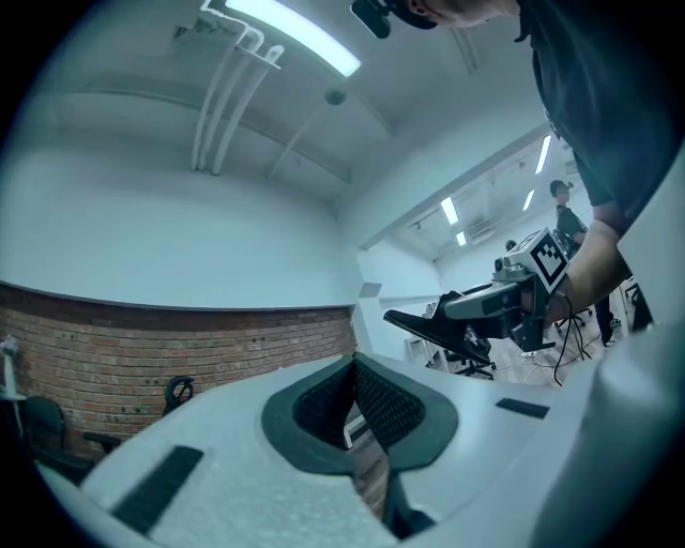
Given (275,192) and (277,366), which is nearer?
(277,366)

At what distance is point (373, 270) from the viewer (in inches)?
82.27

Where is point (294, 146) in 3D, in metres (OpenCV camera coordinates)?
(-0.604, -1.521, 1.575)

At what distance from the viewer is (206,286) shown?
914mm

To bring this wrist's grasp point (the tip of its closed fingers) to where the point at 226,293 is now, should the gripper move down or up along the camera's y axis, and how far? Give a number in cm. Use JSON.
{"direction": "down", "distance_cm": 8.7}

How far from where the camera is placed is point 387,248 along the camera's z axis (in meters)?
3.314

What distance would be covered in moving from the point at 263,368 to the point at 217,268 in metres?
0.836

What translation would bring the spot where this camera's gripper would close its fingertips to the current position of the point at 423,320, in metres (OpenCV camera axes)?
(0.093, 0.007, 0.086)

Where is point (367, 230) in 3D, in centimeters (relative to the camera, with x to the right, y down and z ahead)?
(27.8, -55.8, 201.4)

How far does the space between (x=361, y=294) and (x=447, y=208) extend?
2635 millimetres

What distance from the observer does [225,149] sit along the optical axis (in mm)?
1081

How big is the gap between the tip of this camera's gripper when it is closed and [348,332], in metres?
1.818

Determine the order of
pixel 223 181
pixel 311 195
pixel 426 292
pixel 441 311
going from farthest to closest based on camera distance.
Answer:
1. pixel 426 292
2. pixel 311 195
3. pixel 223 181
4. pixel 441 311

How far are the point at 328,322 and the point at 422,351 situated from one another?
7.172 ft

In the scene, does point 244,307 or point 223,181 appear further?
point 223,181

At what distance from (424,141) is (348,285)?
1994mm

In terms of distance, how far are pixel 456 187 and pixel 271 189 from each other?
2107 mm

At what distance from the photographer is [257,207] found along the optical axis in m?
1.496

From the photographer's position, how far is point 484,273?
456.8 centimetres

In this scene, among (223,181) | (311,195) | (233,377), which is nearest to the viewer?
(233,377)

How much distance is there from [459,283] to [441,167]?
501.3cm

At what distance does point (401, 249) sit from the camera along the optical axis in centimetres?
393.9

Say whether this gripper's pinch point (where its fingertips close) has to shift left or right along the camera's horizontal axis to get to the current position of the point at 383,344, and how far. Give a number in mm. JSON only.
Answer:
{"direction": "right", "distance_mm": 448}

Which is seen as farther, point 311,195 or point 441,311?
point 311,195

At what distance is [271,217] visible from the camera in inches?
62.21

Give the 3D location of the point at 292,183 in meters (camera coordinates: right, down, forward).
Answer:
(-0.747, -1.276, 2.039)

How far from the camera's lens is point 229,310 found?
1010mm
